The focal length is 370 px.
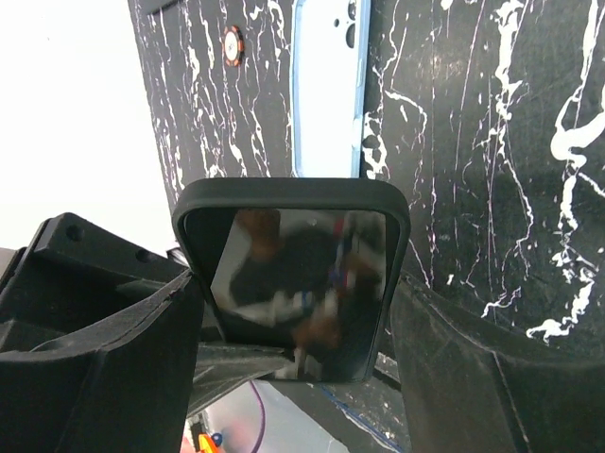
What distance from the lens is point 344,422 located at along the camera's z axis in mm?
398

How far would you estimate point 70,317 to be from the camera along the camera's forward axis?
0.544 ft

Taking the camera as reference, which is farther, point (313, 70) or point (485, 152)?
point (313, 70)

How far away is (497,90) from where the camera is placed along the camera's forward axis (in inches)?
7.60

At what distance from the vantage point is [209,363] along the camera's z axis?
0.553 feet

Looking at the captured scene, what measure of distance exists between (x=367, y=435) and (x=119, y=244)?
1.035 feet

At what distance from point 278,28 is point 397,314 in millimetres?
285

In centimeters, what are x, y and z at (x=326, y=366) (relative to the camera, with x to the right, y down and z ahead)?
(1.2, 6.8, 18.5)

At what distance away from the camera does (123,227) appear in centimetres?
72.2

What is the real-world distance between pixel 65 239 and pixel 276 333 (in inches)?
4.08

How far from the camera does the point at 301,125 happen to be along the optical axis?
32.8cm

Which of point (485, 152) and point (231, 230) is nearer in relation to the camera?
point (231, 230)

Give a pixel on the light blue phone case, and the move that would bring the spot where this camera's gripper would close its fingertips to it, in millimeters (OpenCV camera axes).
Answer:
(326, 105), offset (20, -120, 146)

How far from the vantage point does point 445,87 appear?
0.706ft

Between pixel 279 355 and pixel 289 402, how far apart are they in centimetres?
37.2

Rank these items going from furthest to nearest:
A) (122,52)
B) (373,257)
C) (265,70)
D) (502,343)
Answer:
(122,52) → (265,70) → (373,257) → (502,343)

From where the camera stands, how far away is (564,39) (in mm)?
165

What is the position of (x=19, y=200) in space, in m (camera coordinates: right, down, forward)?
(-0.479, -0.050, 0.618)
